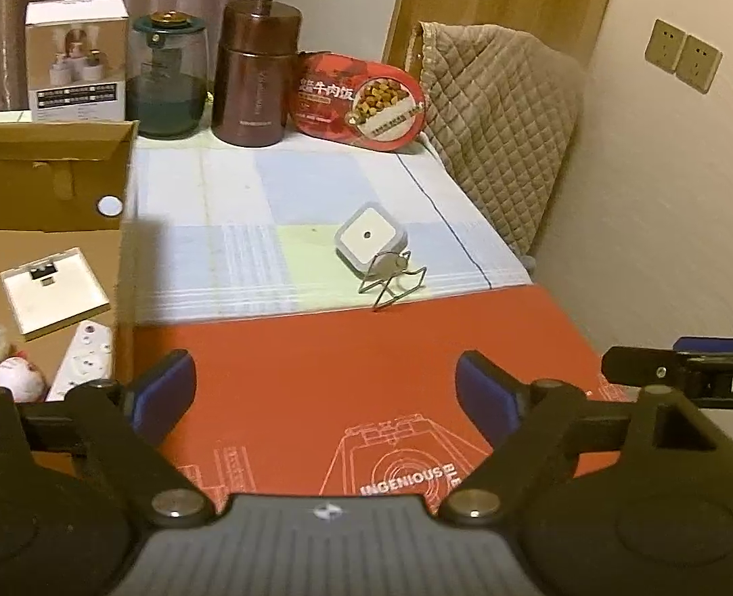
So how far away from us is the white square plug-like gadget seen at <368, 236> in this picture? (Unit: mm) The white square plug-like gadget seen at <368, 236> sits about 522 mm away.
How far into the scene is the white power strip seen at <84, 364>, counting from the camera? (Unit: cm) It's roughly 34.6 cm from the lens.
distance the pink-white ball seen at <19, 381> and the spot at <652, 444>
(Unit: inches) Around 14.4 in, point to point.
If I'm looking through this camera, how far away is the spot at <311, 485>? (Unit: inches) It's 13.8 in away.
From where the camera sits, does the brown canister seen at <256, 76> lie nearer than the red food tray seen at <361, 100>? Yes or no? yes
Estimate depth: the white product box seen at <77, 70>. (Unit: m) It's about 0.503 m away.
